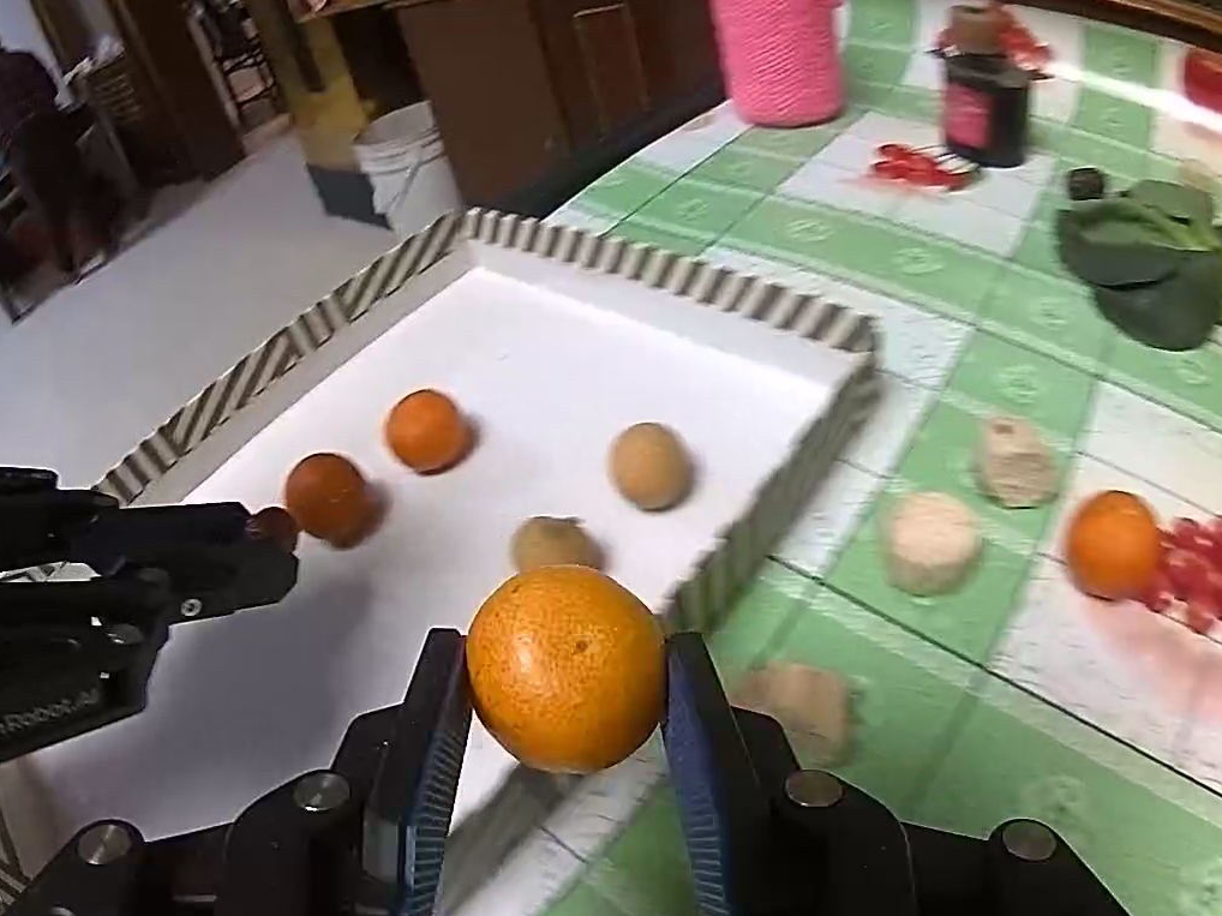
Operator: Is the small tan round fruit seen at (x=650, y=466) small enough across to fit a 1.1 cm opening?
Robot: No
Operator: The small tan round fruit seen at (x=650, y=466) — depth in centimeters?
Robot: Approximately 22.6 cm.
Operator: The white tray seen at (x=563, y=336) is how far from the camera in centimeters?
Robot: Its depth is about 31.6 cm.
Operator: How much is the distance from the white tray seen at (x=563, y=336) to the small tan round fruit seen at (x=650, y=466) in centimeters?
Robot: I get 10.9 cm.
